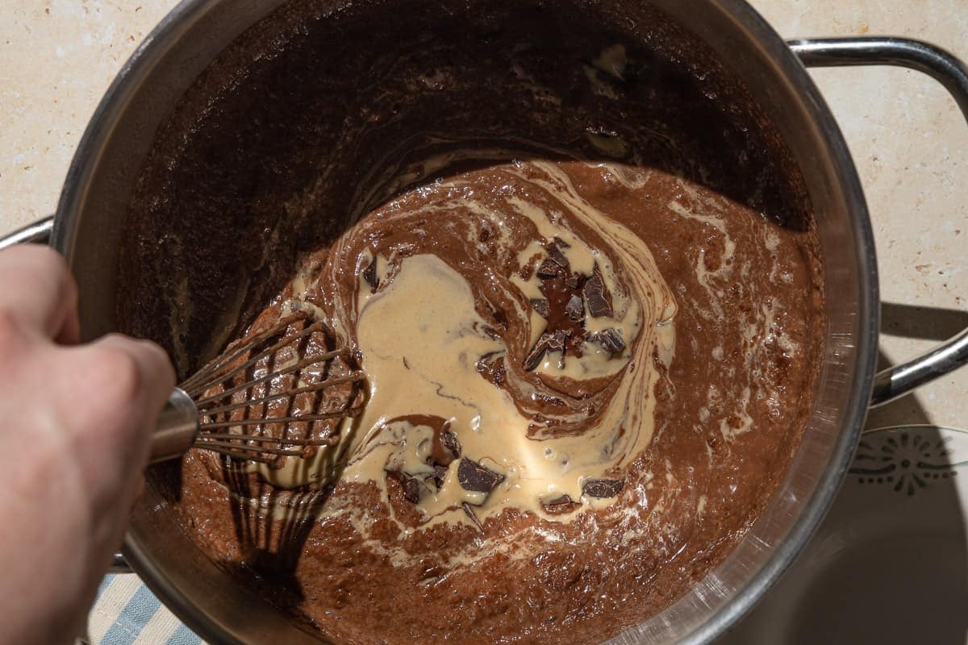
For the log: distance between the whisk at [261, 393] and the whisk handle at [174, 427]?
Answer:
The distance of the whisk at [261, 393] from the whisk handle at [174, 427] is about 0.090 metres.
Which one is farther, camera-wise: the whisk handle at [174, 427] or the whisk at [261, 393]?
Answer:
Between the whisk at [261, 393] and the whisk handle at [174, 427], the one that lies farther from the camera is the whisk.
